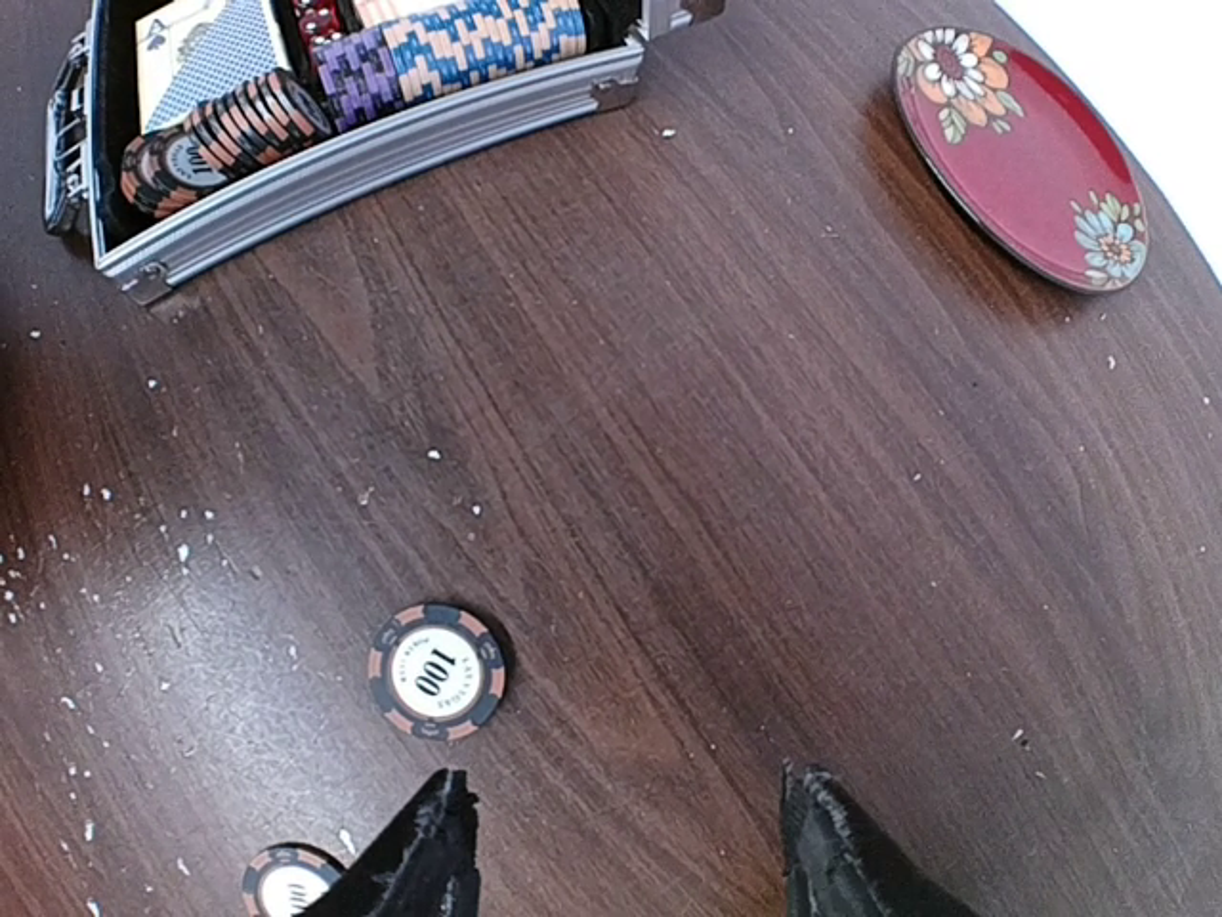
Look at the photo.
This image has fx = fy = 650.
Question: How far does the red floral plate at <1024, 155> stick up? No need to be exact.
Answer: Around 2 centimeters

